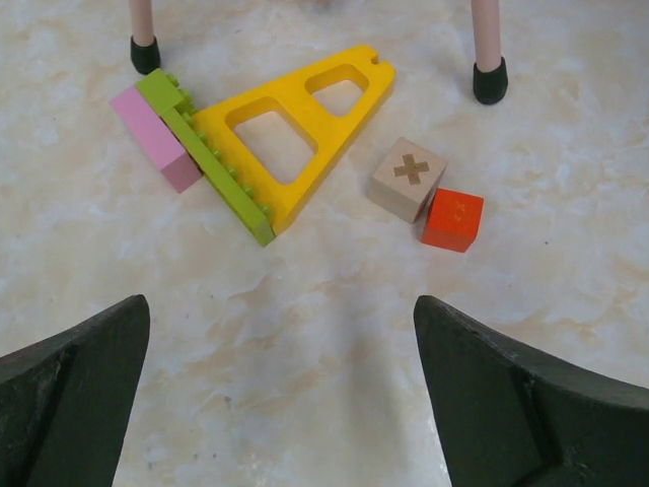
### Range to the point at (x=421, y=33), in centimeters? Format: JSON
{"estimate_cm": 30.5}

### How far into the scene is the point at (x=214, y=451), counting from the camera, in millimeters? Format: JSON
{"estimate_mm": 224}

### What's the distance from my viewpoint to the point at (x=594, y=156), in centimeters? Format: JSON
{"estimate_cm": 26.9}

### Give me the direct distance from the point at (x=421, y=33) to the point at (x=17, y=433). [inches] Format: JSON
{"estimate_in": 12.5}

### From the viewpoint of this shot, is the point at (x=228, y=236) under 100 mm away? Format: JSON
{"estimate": false}

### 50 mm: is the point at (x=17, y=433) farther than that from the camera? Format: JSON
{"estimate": true}

